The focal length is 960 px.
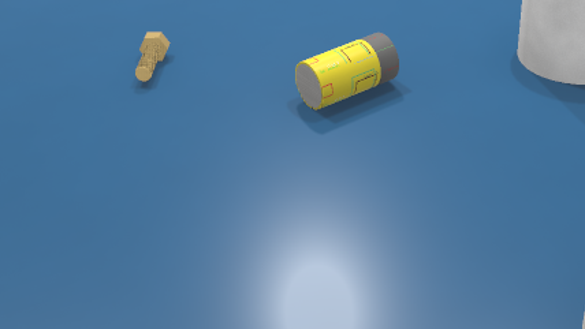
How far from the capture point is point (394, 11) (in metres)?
0.745

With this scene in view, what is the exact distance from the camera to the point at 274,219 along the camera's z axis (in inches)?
21.41

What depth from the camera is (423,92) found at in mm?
646

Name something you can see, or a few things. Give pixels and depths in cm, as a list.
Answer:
- bolt [151, 53]: 68.8 cm
- battery [346, 70]: 62.4 cm

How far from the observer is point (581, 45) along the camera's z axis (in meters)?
0.625
